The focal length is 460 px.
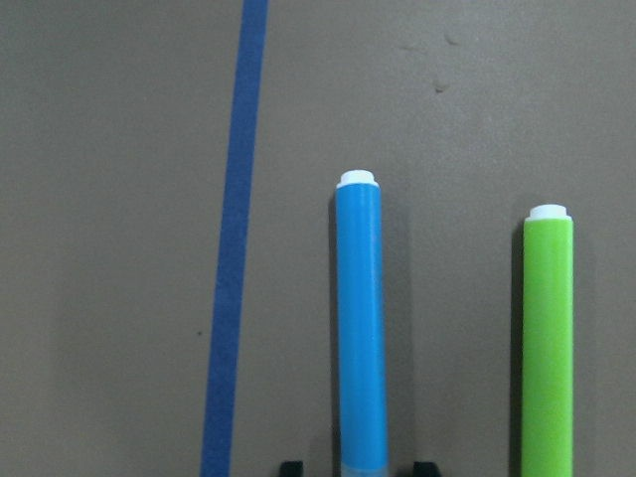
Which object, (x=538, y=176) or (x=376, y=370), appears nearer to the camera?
(x=376, y=370)

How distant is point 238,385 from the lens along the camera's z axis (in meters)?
0.162

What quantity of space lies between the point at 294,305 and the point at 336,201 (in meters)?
0.042

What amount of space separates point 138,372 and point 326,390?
6.7cm

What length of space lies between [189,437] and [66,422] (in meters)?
0.044

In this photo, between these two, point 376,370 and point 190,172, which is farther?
point 190,172

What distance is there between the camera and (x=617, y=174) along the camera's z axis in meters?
0.172

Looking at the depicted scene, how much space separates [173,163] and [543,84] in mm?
146

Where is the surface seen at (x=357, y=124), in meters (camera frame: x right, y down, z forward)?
(0.015, -0.043, 0.176)

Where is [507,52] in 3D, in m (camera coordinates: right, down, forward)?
(0.075, -0.073, 0.180)

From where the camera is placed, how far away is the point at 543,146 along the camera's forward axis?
6.85 inches

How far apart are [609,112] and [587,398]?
4.22 inches

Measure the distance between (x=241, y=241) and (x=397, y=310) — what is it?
62 mm

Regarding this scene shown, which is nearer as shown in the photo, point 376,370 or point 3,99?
point 376,370

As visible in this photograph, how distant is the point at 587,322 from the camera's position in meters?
0.163

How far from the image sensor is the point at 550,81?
17.8 cm

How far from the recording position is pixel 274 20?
0.184 m

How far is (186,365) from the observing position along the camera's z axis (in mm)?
163

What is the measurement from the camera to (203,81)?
180 millimetres

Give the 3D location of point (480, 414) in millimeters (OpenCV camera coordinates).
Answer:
(56, 62, 158)

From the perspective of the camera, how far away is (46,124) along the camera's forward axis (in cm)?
17.8
